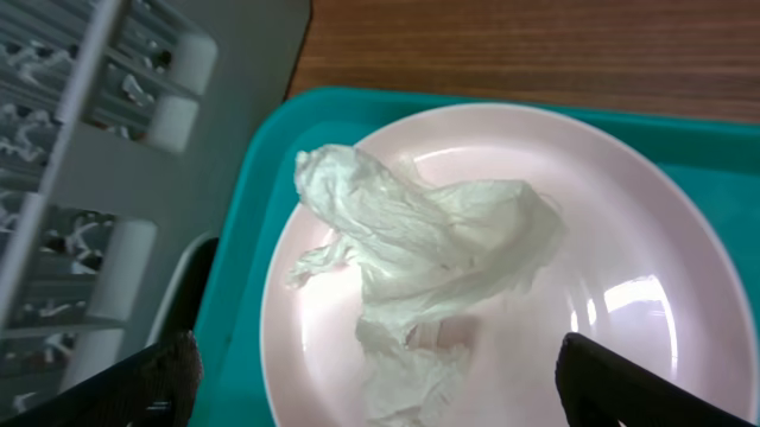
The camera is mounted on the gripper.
Question: The teal tray at x=705, y=152 — how much sideways and how much up or down to line up (inches)? Answer in JSON. Use signs: + is right and down.
Answer: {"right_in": 5.1, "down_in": -1.2}

Question: How far forward until the jaws are level with the teal tray at x=705, y=152 (inches)? Answer in JSON.
Answer: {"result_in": 3.0}

Question: The gripper must shift which way to line up with the white plate at x=637, y=286, left or right? Answer in JSON.
Answer: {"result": "right"}

Question: Approach-axis distance from fingertips to the white plate at x=637, y=286, please. Use inches. Answer in JSON.
Answer: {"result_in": 2.0}

